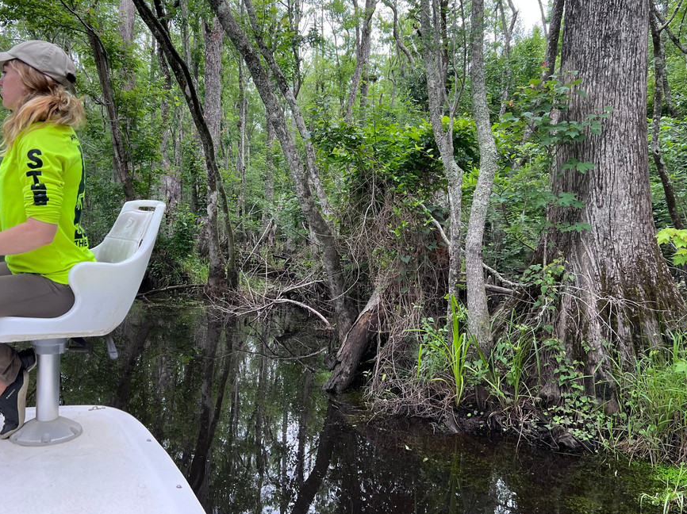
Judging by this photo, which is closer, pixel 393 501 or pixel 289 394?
pixel 393 501

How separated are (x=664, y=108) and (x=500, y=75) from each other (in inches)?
156

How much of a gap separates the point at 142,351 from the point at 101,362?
531 mm

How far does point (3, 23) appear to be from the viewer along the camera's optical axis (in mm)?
7307

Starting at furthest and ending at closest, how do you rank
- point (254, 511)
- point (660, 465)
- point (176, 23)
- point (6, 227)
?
1. point (176, 23)
2. point (660, 465)
3. point (254, 511)
4. point (6, 227)

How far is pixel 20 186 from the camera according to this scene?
166 centimetres

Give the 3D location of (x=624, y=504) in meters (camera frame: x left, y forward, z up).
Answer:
(-1.48, 2.52, -1.30)

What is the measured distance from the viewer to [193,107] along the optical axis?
5.70m

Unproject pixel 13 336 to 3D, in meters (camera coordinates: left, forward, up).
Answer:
(1.23, 1.67, -0.30)

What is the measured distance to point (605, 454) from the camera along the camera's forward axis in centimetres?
305

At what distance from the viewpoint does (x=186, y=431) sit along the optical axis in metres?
3.20

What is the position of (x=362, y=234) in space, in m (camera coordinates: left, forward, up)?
(-0.19, 4.87, 0.25)

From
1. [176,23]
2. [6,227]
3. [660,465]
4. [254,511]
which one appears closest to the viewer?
[6,227]

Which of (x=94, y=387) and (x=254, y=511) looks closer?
(x=254, y=511)

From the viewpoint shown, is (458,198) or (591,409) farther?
(458,198)

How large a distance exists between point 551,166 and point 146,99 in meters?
7.66

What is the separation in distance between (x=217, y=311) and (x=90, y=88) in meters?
5.39

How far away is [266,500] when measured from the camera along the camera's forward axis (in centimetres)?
252

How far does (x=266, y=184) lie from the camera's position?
580 inches

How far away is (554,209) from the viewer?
12.5 ft

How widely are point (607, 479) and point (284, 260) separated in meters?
6.87

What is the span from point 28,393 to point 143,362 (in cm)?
111

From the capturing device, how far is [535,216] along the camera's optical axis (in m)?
4.77
